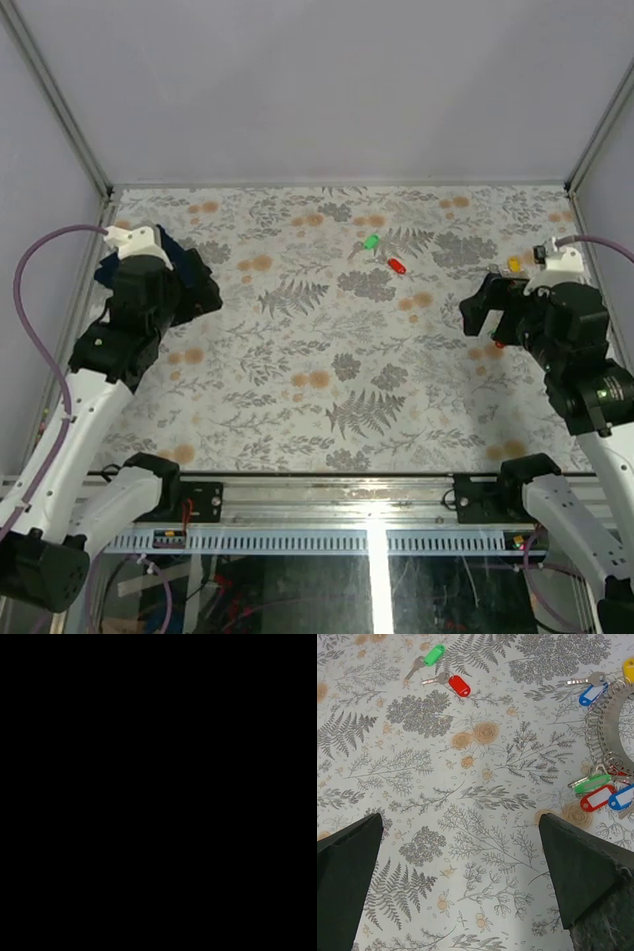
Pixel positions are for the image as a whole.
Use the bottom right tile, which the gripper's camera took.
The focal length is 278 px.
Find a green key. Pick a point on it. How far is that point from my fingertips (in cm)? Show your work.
Where the fingertips would meet: at (461, 819), depth ~ 14.9 cm
Green key: at (433, 654), depth ~ 49.6 cm
Ahead = object depth - fingertip depth = 49.6 - 14.9 = 34.7 cm
Right of the fingertips ~ -5.2 cm
Down from the fingertips ~ -25.3 cm
Distance = sqrt(ahead**2 + right**2 + down**2) = sqrt(34.7**2 + (-5.2)**2 + (-25.3)**2) = 43.3 cm
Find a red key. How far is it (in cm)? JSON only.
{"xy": [459, 685], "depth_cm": 46.5}
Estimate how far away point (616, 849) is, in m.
0.094
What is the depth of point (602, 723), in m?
0.384
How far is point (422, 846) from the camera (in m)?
0.413
